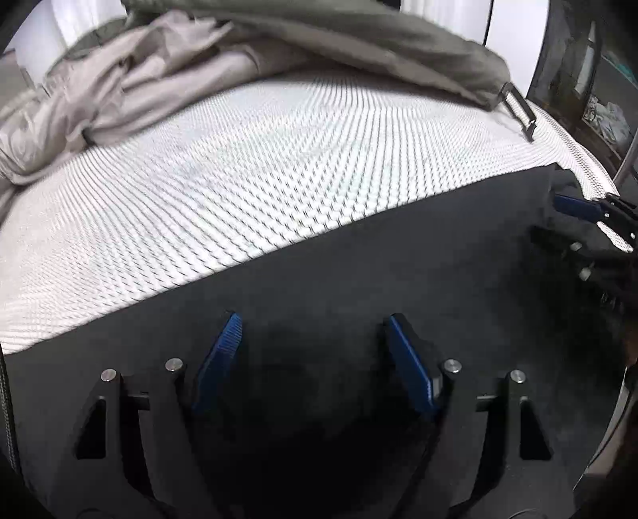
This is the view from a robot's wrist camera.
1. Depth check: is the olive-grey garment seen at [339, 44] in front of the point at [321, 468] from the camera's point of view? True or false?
false
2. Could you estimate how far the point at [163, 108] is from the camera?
The point at [163, 108] sits about 0.29 m away.
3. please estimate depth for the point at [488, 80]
0.28 m.
